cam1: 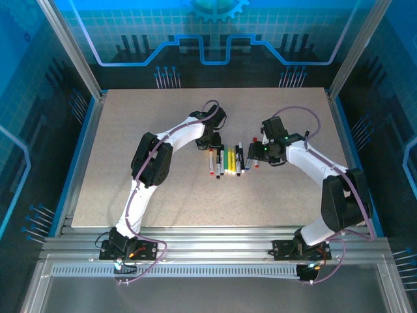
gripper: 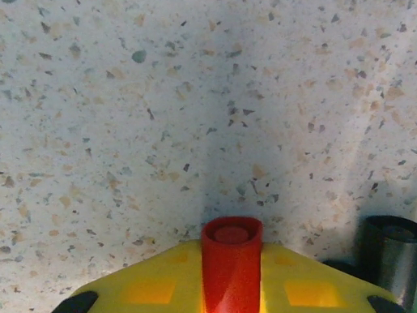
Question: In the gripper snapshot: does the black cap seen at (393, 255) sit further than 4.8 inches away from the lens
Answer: No

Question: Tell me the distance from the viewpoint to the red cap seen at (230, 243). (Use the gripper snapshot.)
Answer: About 3 inches

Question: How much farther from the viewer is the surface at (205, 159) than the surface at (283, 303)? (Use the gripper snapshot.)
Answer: About 1 inch

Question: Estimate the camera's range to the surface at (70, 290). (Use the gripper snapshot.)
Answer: About 4 inches

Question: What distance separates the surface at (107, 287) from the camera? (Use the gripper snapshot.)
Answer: About 3 inches

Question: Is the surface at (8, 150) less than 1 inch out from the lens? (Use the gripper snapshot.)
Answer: No

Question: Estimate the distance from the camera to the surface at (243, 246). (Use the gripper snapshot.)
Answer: About 3 inches

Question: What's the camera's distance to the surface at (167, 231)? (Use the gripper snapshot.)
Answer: About 4 inches

